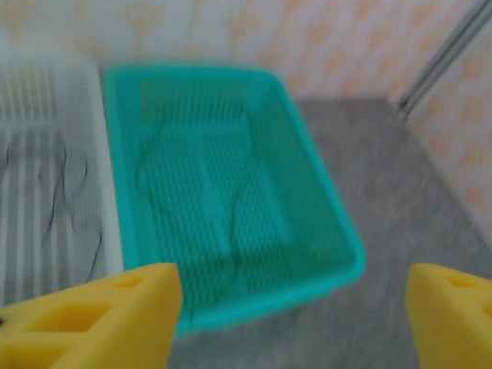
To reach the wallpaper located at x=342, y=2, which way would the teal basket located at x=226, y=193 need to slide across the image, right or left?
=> right
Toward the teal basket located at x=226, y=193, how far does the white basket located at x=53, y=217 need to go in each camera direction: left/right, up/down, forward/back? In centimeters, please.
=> right 19.1; up 1.4; forward 11.1
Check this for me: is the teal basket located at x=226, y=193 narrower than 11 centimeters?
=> Nope.
